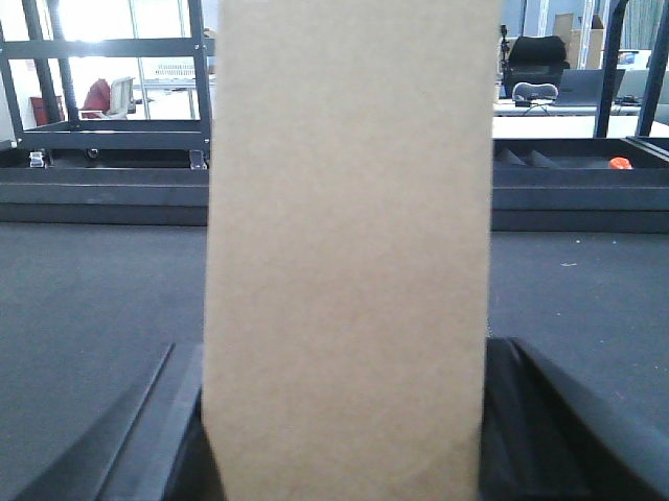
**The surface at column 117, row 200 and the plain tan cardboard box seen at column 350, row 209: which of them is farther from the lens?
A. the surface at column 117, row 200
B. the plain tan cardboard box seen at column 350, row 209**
A.

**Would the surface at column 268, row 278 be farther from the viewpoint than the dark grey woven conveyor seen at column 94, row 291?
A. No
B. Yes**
A.

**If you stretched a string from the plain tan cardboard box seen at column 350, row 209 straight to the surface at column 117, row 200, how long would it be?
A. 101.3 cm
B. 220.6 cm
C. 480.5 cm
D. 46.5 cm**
A.

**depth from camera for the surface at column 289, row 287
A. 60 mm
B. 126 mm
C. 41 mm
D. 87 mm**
D.

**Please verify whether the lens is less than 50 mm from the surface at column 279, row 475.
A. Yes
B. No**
B.

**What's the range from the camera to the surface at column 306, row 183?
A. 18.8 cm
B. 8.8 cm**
B.

